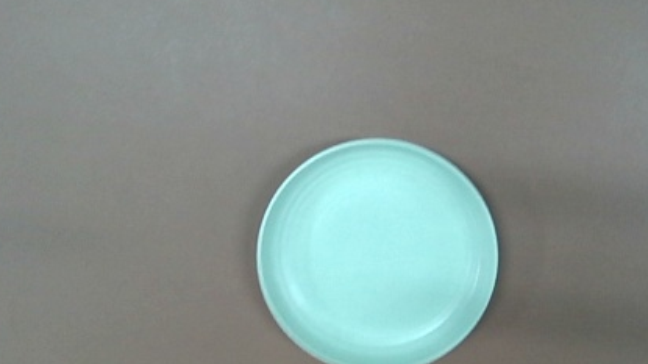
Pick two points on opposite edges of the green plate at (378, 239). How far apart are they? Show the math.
Actual span ≈ 19.8 cm
Edge pixels: (258, 256), (497, 256)
Span in pixels = 497 - 258 = 239 px
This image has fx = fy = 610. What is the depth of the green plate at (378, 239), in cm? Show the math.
Depth = focal length · actual span / span in pixels = 610 · 19.8 / 239 = 50.5 cm
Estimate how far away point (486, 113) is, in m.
0.493
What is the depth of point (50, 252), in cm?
53.2
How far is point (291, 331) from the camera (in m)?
0.520
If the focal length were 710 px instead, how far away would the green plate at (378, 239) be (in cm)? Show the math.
Depth = focal length · actual span / span in pixels = 710 · 19.8 / 239 = 58.8 cm
